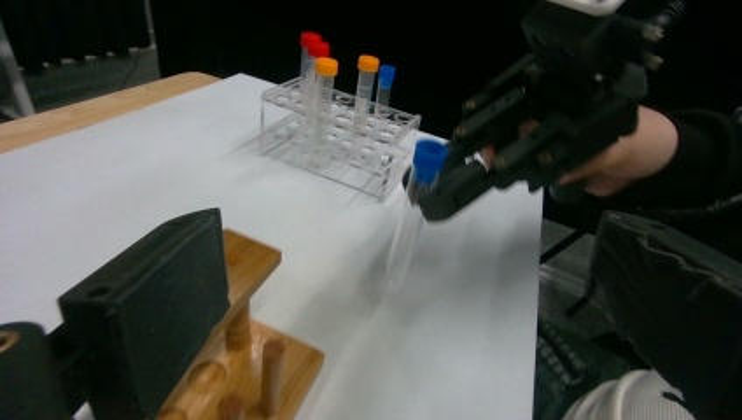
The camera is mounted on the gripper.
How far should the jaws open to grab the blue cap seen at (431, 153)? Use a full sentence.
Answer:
The blue cap seen at (431, 153) is approximately 1.5 cm in width.
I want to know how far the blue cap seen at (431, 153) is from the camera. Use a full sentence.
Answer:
Seen from the camera, the blue cap seen at (431, 153) lies at a depth of 19.3 cm.
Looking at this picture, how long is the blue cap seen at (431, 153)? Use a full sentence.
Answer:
Measured along its longest side, the blue cap seen at (431, 153) is about 2.3 cm.
